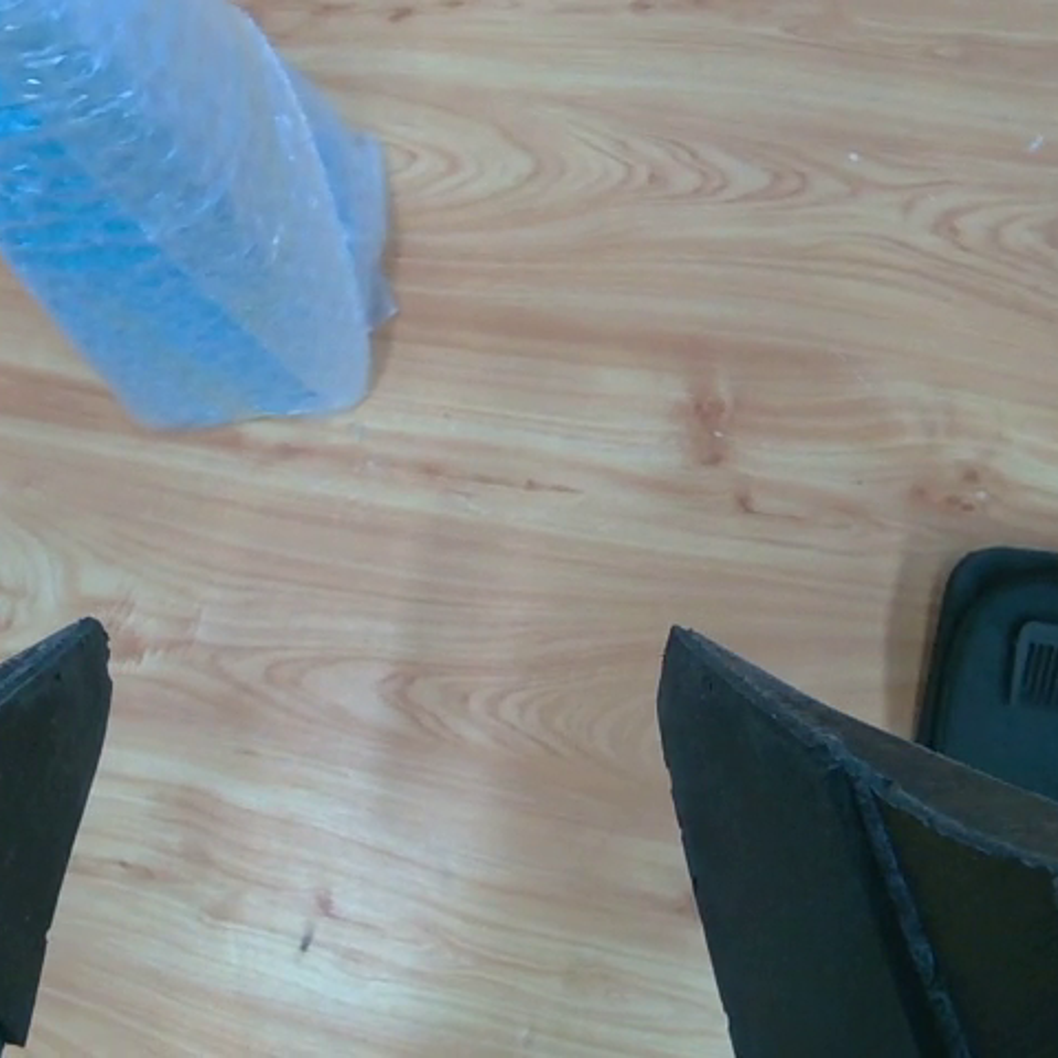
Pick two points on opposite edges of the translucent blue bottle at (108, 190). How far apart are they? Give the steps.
Physical size ≈ 10.0 cm
Opposite edges: (14, 268), (277, 53)
Size in pixels = √((277 - 14)² + (268 - 53)²) = 340 px
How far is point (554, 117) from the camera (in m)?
0.373
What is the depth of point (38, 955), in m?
0.121
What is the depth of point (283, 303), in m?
0.295
